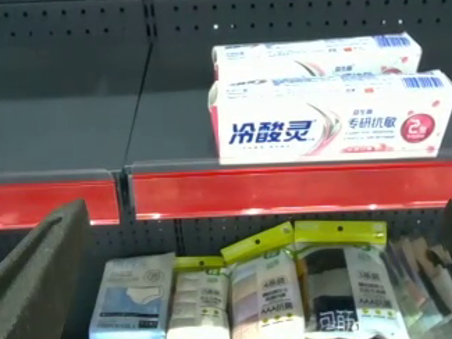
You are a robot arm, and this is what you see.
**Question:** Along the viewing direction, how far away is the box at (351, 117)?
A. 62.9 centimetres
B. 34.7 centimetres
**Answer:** B

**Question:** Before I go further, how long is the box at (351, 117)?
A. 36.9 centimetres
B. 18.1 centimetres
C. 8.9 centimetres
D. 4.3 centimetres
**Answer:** B

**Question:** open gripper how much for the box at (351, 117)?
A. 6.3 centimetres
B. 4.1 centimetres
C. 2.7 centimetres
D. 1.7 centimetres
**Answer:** A

